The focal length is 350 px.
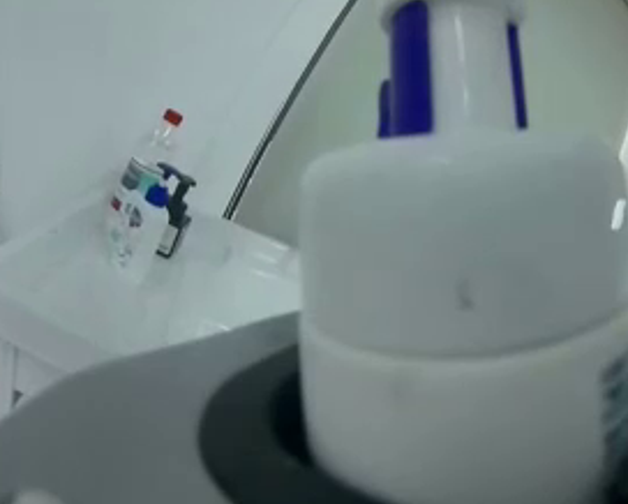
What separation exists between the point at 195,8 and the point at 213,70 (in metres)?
0.143

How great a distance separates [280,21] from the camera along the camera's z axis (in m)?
0.705

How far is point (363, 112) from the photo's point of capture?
0.976m

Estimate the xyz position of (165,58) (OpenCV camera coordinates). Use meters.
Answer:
(-0.345, -0.371, 0.706)

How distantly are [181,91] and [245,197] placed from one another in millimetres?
350

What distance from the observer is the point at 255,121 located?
0.779 meters

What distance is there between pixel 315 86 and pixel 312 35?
206 millimetres

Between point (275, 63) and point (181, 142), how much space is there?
26.6 cm

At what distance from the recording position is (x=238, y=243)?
0.817 m

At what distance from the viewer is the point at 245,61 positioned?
2.389ft

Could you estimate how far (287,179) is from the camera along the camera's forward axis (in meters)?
1.016

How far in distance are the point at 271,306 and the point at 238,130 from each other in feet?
1.225

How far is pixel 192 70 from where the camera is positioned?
0.722 m

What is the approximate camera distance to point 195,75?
0.725 meters

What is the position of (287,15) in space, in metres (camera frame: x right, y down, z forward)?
(-0.099, -0.511, 0.700)

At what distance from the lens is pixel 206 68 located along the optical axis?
72.3 cm

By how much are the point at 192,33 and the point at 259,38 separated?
145 mm

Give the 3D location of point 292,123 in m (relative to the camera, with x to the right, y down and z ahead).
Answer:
(-0.075, -0.341, 0.958)
